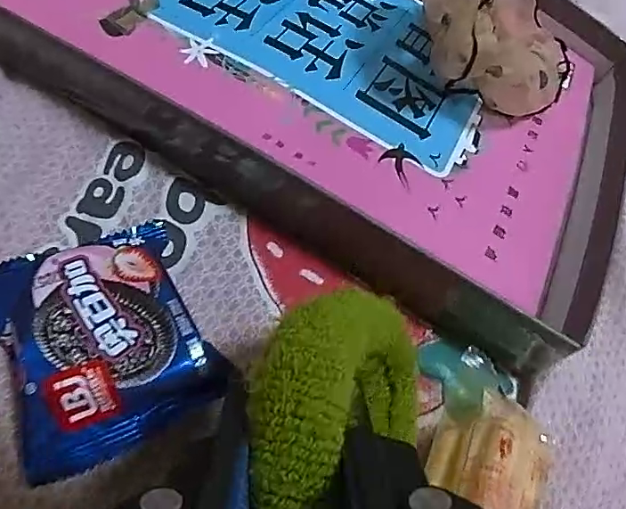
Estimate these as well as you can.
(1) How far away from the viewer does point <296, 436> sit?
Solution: Approximately 92 millimeters.
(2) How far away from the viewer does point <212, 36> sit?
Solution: Approximately 240 millimeters.
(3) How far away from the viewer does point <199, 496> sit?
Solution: Approximately 76 millimeters.
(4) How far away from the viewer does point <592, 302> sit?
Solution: Approximately 192 millimeters.
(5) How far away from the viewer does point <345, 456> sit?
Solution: Approximately 90 millimeters.
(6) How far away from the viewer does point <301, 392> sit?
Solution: Approximately 97 millimeters.
